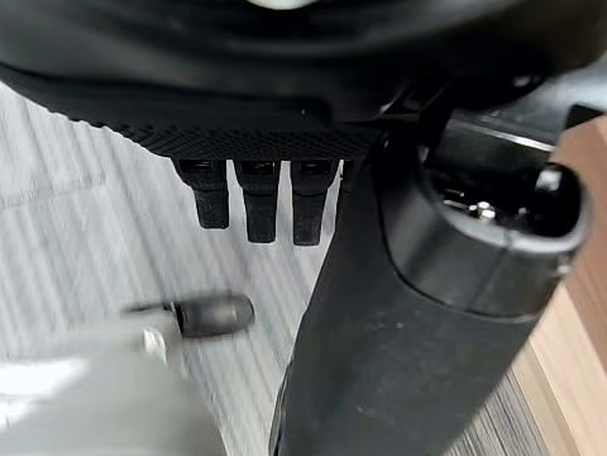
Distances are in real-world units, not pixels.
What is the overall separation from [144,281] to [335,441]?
0.501 metres

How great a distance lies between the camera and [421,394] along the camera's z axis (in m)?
0.063

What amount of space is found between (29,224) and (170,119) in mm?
566

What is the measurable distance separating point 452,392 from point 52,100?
79 mm

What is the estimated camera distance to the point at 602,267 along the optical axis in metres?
0.540

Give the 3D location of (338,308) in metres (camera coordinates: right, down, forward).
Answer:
(0.006, 0.013, 0.064)

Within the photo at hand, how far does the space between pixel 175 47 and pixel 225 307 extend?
0.511 metres

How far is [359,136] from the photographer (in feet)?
0.249

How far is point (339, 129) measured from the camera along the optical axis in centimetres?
7.2

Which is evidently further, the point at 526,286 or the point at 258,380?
the point at 258,380

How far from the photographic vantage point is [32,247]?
0.501 meters

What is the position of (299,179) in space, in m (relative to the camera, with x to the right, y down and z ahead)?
(-0.002, -0.018, 0.137)

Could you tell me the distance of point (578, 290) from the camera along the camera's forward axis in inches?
20.77

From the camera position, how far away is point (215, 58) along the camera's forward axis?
5.0 centimetres

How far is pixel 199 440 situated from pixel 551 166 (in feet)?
0.571

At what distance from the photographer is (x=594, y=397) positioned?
50.1cm

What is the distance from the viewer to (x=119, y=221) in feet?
1.748

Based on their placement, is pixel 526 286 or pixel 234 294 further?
pixel 234 294

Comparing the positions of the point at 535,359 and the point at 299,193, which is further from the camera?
the point at 535,359

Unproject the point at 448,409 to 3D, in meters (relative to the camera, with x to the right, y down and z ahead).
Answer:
(0.024, 0.030, 0.065)

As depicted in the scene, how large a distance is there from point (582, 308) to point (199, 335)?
51.5cm

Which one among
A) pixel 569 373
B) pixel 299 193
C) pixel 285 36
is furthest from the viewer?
pixel 569 373

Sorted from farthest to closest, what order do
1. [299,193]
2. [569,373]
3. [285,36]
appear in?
1. [569,373]
2. [299,193]
3. [285,36]
